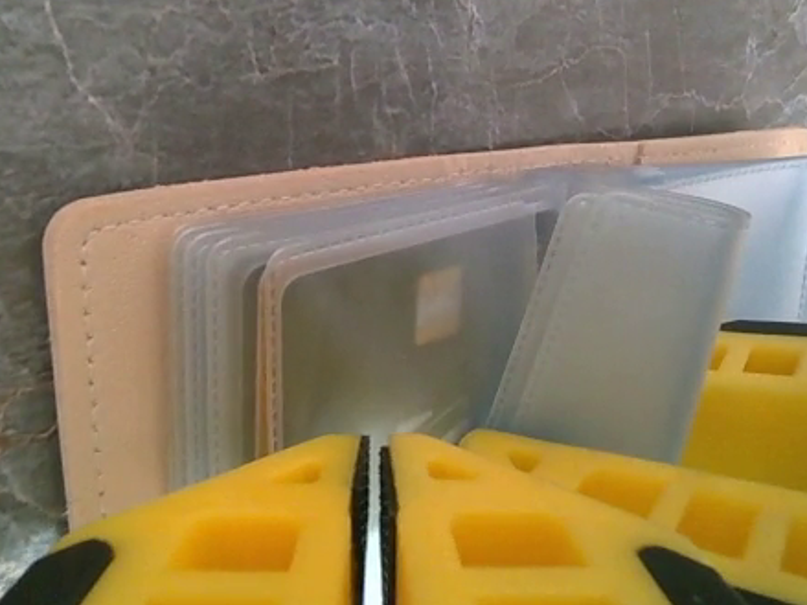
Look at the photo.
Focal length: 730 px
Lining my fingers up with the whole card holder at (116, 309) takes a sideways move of 1.2 in left.
